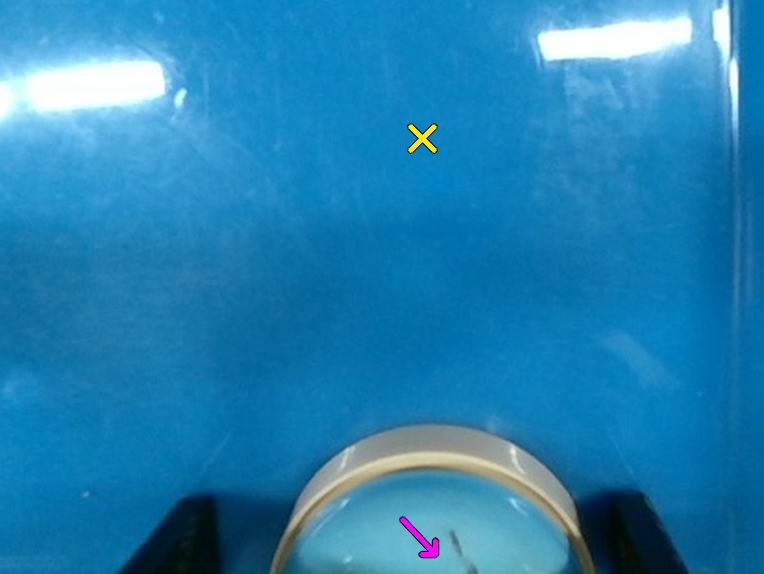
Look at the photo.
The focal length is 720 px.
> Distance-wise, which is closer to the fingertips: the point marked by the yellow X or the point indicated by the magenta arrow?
The point indicated by the magenta arrow
